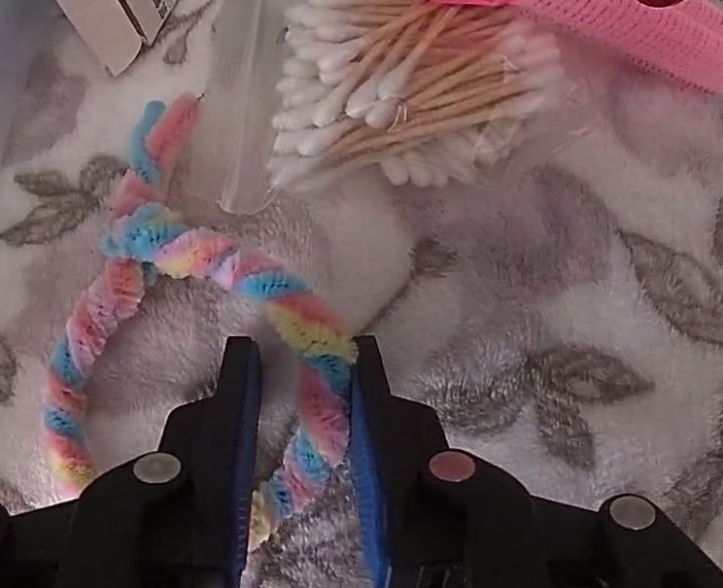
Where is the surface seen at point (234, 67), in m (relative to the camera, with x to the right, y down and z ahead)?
(-0.031, -0.056, 0.138)

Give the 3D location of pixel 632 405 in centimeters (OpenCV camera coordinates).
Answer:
(6.4, 2.8, 13.0)

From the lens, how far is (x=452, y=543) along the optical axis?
0.076 metres

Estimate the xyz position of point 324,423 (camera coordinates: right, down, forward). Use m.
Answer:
(-0.007, 0.026, 0.119)

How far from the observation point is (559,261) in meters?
0.138

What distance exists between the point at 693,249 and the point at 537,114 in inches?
2.23

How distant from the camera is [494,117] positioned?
0.429 feet

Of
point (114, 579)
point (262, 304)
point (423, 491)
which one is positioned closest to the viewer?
point (114, 579)

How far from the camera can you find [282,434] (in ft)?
0.409

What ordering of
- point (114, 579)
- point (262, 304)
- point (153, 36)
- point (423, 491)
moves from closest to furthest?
1. point (114, 579)
2. point (423, 491)
3. point (262, 304)
4. point (153, 36)

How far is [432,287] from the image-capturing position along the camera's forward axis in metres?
0.134

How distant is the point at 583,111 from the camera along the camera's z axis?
0.150 metres

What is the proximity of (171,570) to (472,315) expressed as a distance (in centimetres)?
8.7

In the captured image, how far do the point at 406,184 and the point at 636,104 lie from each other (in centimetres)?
7.4

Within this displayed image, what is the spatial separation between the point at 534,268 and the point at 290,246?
5.7cm

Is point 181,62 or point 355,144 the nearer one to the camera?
point 355,144

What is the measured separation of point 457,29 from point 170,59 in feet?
0.251

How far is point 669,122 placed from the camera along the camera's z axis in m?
0.151

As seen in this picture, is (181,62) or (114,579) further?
(181,62)

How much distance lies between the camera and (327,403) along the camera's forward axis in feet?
0.388

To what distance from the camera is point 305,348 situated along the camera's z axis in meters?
0.116

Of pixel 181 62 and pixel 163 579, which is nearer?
pixel 163 579

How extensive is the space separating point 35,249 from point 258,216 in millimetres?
56
